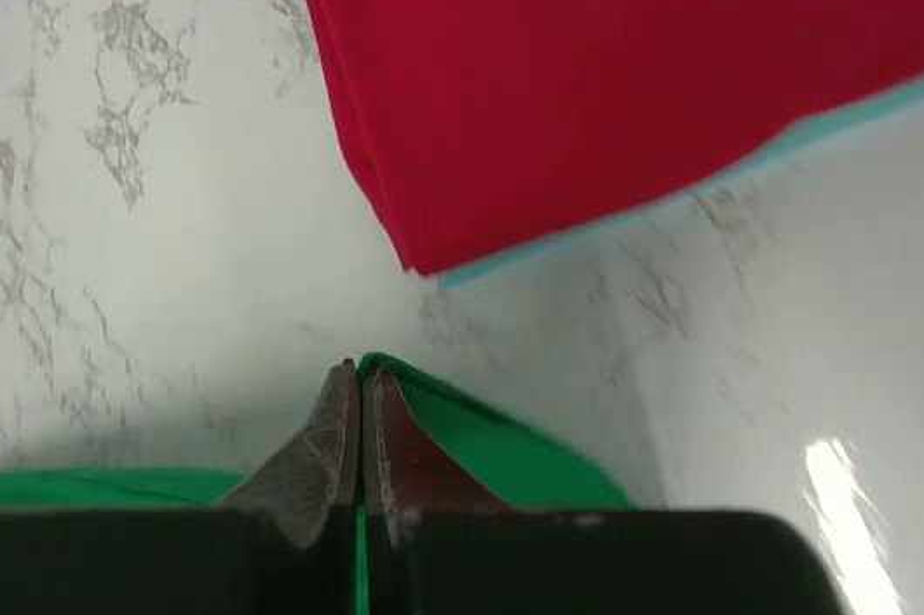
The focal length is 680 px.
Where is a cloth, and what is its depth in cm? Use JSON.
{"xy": [557, 46], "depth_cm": 17.3}
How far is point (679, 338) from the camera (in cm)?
19.1
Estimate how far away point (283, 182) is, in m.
0.26
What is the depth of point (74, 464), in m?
0.31
